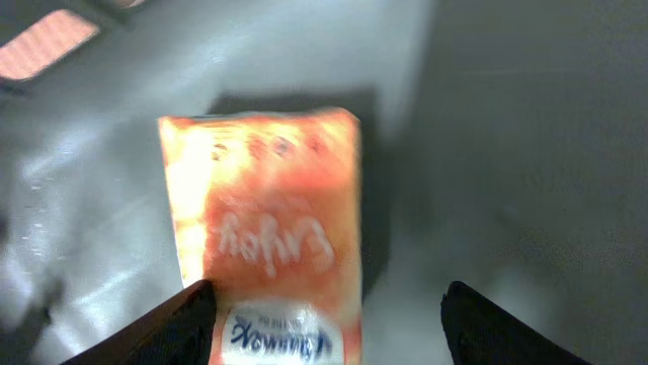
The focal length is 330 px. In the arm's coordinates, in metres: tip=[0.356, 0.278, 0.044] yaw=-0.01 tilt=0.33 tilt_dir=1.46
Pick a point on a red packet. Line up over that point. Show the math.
Red packet: at (261, 167)
Going straight down, the gripper lands at: (323, 299)
Offset right in the image ≈ -0.016 m
Offset up in the image ≈ 0.039 m
Image right, in the arm's axes = (cos(yaw), sin(yaw)) = (cos(-0.01), sin(-0.01)) = (1.000, -0.010)
Image up, in the arm's axes = (-sin(yaw), cos(yaw)) = (0.010, 1.000)
Move = offset right · image right + offset up · image up = -0.016 · (1.000, -0.010) + 0.039 · (0.010, 1.000) = (-0.016, 0.039) m
New position = tip + move = (0.356, 0.278) + (-0.016, 0.039) = (0.340, 0.317) m
Distance to move = √((-0.016)² + 0.039²) = 0.042 m
Already lined up (within 0.02 m)? 0.042 ≥ 0.02, so no
